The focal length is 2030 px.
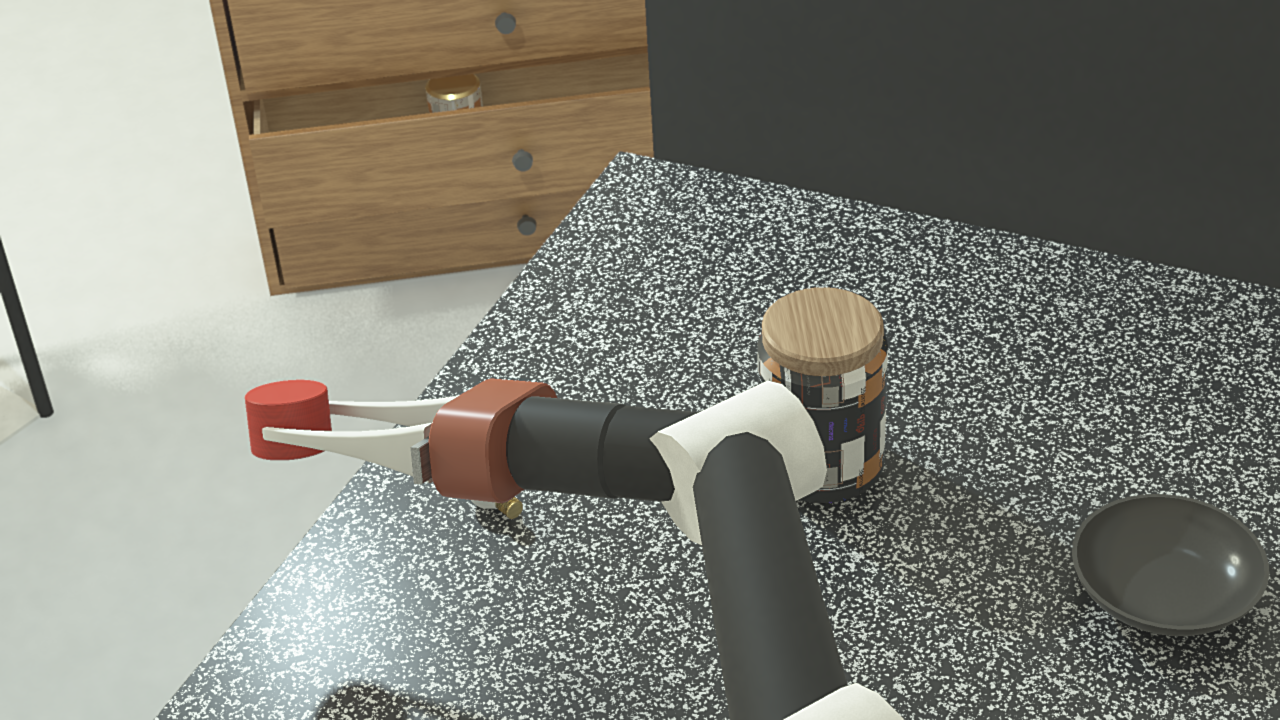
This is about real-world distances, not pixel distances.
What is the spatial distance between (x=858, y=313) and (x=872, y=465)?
0.353ft

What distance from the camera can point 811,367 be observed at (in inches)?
50.81

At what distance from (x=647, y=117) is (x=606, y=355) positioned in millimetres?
1215

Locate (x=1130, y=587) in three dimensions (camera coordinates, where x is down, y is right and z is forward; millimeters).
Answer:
(144, 311, 1286)

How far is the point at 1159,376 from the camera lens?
4.762ft

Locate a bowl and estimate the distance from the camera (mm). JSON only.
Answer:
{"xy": [1170, 564], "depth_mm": 1300}

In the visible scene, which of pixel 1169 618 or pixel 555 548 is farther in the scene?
pixel 555 548

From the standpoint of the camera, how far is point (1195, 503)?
1.307 m

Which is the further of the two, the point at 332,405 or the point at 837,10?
the point at 837,10

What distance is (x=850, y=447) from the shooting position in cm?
133.1

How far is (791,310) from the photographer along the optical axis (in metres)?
1.327

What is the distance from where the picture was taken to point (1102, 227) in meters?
1.663

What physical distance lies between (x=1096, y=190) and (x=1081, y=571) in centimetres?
46.9

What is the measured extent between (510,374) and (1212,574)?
51.7 centimetres

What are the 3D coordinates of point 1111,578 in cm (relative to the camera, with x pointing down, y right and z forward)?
(13.9, 30.0, 129.2)

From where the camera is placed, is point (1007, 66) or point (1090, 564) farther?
point (1007, 66)

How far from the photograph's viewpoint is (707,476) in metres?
1.066

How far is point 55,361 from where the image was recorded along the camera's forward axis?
2786 mm
